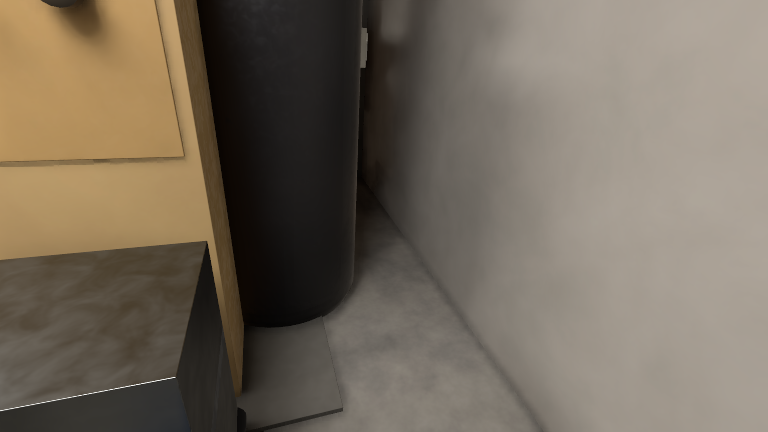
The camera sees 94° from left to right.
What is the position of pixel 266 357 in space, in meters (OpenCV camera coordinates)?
(-0.415, 0.499, 1.265)

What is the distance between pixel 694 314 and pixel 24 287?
3.927ft

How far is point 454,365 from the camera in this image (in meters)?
1.312

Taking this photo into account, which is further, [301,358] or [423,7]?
[423,7]

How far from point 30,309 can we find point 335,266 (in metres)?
0.923

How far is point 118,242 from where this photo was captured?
2.648 ft

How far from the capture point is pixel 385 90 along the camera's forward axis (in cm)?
224.7

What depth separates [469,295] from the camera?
1467mm

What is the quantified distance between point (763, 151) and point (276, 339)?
1.386 metres

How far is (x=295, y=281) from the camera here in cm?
131.0

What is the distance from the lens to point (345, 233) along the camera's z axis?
4.611 ft

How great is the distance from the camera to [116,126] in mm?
704

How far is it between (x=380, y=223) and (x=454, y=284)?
806mm

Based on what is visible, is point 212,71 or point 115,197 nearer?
point 115,197

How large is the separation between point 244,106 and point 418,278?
1.134 metres

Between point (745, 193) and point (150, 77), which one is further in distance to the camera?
point (150, 77)

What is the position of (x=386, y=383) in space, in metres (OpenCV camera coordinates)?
(0.009, 0.572, 1.225)

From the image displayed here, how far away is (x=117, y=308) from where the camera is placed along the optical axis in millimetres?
575

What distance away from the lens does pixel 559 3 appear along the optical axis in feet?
3.007

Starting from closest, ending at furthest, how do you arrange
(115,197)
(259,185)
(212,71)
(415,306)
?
(115,197) < (212,71) < (259,185) < (415,306)

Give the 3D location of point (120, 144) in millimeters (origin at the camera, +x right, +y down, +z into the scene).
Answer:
(-529, -143, 719)

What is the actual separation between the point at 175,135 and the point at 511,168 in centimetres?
93.4

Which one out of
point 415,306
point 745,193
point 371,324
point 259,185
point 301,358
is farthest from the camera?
point 415,306
